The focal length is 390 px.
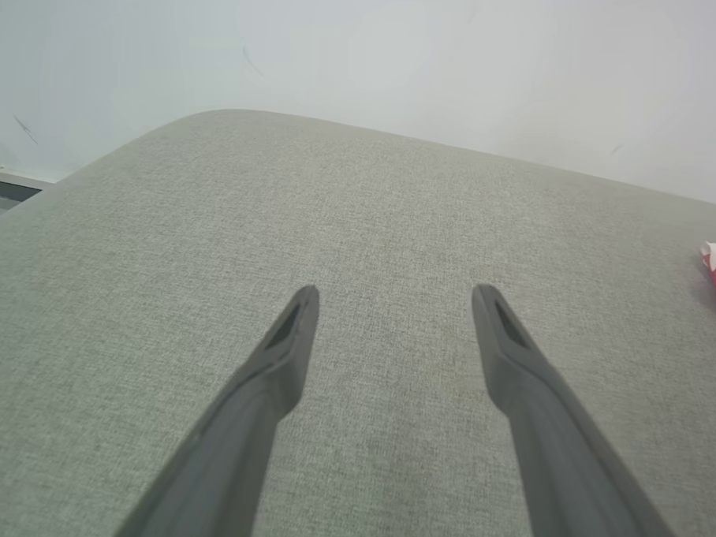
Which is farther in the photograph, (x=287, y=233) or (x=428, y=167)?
(x=428, y=167)

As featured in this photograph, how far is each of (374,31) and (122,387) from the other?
22.08 inches

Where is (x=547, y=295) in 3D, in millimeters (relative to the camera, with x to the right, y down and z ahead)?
(119, 17, 231)

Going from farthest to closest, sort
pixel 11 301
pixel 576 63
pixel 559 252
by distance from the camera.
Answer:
pixel 576 63 → pixel 559 252 → pixel 11 301

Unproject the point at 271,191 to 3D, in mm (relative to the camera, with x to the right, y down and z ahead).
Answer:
(-66, -59, 307)

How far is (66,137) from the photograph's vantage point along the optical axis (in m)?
0.770

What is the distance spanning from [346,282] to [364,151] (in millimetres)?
203

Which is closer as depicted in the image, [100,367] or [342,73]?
[100,367]

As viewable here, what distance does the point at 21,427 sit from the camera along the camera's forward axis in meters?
0.167

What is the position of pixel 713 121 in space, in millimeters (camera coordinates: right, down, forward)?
(517, -218, 512)

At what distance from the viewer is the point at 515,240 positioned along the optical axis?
0.893ft

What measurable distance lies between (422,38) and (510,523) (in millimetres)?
591

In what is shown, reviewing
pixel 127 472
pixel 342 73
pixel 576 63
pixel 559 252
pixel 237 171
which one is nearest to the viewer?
pixel 127 472

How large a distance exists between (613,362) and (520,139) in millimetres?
485

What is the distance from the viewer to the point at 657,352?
7.95 inches

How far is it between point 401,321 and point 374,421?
0.192 feet

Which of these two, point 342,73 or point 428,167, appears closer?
point 428,167

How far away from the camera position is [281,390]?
8.4 centimetres

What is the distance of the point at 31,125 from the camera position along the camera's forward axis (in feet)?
2.536

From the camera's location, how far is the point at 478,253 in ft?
0.844

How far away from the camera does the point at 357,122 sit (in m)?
0.636

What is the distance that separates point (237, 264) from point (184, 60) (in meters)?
0.555

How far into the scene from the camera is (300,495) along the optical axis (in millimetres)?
151
